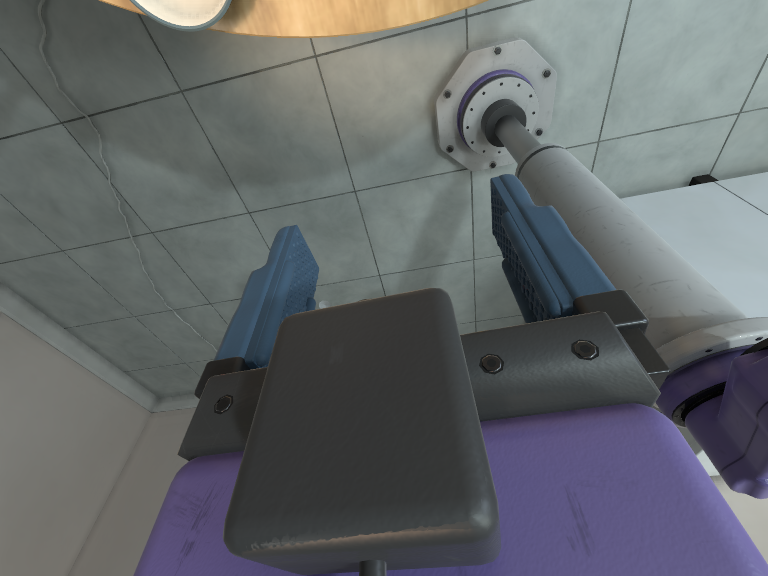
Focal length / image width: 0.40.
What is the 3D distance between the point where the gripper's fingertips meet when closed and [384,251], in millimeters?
1305

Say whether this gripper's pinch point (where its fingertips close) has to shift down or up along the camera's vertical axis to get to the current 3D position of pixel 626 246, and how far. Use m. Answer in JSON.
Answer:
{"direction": "up", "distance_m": 0.028}

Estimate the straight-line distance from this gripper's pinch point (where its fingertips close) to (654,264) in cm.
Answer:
41.8

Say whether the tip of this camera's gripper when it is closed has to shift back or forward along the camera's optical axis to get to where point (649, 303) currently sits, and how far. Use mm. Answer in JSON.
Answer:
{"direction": "forward", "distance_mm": 234}

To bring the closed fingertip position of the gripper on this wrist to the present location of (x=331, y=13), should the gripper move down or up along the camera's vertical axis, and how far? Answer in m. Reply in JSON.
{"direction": "up", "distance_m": 0.238}

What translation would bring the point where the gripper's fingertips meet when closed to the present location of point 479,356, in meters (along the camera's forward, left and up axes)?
(-0.086, -0.014, -0.043)

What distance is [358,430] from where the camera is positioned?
4.1 cm

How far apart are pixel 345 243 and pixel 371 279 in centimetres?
23.4

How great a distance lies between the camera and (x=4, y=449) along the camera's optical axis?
1477 millimetres

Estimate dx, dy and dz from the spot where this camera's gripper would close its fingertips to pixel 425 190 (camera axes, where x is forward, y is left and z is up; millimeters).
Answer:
(1103, -152, 342)

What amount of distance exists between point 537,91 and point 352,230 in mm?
787

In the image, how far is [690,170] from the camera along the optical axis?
1.219 m

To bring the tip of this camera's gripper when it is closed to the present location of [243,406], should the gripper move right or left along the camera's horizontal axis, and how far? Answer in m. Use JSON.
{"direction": "left", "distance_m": 0.037}

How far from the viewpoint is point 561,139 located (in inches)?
44.74

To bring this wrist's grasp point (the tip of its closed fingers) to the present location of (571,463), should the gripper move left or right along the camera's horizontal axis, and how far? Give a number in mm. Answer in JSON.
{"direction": "right", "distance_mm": 23}

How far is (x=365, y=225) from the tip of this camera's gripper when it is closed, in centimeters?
123.2

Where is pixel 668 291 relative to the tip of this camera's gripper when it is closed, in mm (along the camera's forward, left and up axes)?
(227, -323, -32)

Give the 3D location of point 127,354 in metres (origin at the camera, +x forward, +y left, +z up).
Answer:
(1.945, 1.504, -0.390)

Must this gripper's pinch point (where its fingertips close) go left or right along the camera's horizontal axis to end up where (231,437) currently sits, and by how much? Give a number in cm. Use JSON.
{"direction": "left", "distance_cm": 3.8}

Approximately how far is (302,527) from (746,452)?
408 mm
